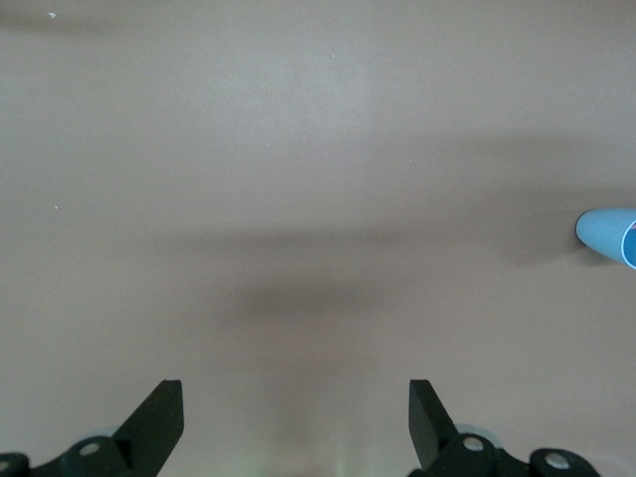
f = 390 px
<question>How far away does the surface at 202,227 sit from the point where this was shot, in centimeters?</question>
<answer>Its depth is about 56.0 cm.</answer>
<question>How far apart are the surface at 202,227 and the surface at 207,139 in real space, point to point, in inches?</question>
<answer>Roughly 4.9 in.</answer>
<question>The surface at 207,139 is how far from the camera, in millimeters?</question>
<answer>Roughly 528 mm from the viewpoint.</answer>
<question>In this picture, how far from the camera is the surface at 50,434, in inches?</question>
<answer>I'd say 25.2 in.</answer>
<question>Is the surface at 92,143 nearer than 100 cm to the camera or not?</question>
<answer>Yep</answer>
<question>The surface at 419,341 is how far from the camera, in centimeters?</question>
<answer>It's 62.6 cm away.</answer>
